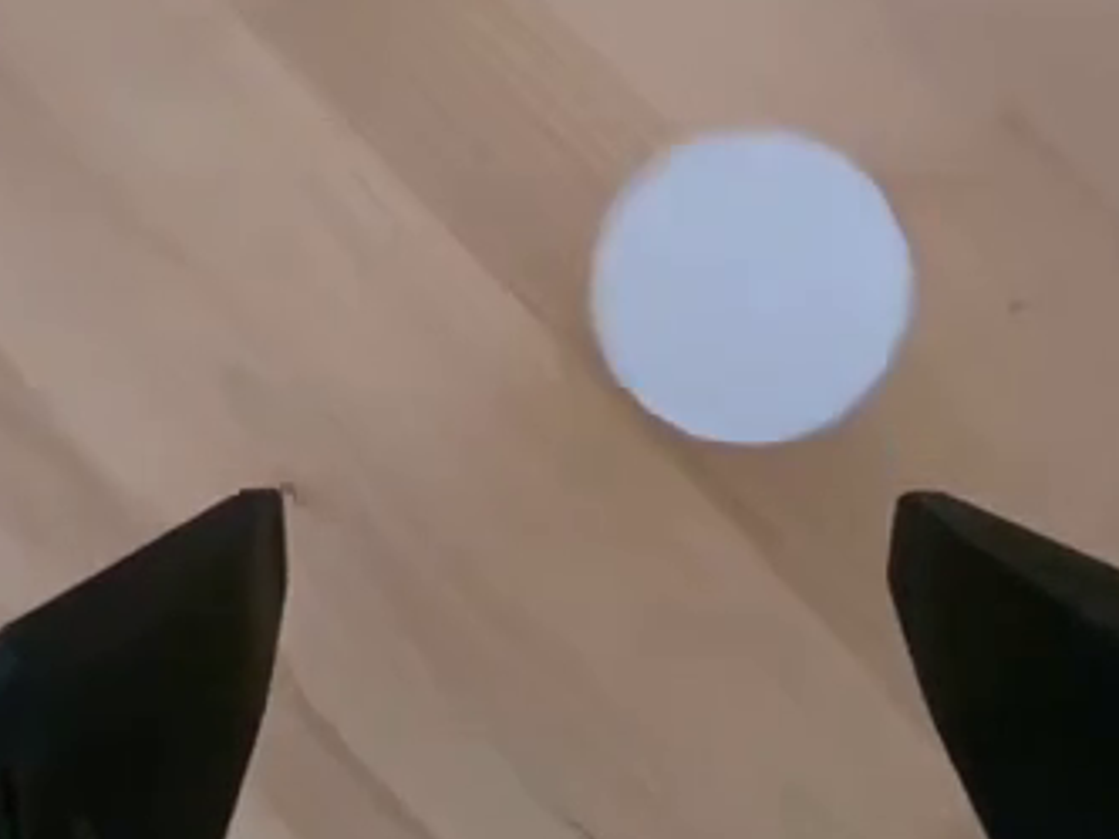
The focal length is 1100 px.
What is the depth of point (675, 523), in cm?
22.5
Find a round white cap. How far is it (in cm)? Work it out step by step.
Location: (753, 288)
Edge pixels: (591, 286), (915, 286)
Apparent size = 915 - 591 = 324 px
True size ≈ 4.5 cm
Distance = focal length · true size / apparent size = 1100 · 4.5 / 324 = 15.3 cm
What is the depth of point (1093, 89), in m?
0.207
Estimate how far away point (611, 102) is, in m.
0.224
